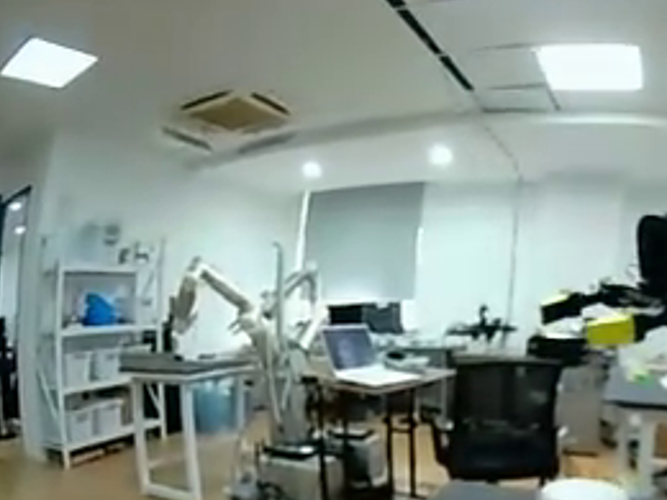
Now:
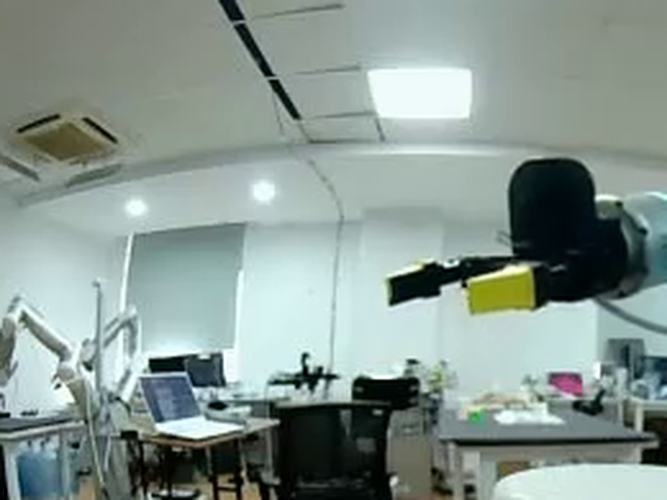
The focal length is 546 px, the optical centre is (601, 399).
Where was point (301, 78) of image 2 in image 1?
[470, 54]
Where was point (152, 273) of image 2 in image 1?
[331, 226]
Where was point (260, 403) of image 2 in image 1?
[437, 352]
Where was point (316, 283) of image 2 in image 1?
[496, 238]
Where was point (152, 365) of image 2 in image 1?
[332, 314]
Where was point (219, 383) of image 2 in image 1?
[397, 330]
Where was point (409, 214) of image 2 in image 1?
[587, 177]
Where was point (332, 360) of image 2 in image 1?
[510, 312]
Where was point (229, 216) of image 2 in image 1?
[407, 176]
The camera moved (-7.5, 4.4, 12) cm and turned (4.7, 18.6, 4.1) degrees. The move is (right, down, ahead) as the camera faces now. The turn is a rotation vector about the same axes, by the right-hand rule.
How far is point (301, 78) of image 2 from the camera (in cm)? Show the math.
Match in image 1: (470, 54)
Lens distortion: too large to triangulate
Depth by eye: about 207.2 cm
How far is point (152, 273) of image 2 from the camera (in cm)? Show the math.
Match in image 1: (331, 226)
Lens distortion: too large to triangulate
Depth by eye: about 369.6 cm
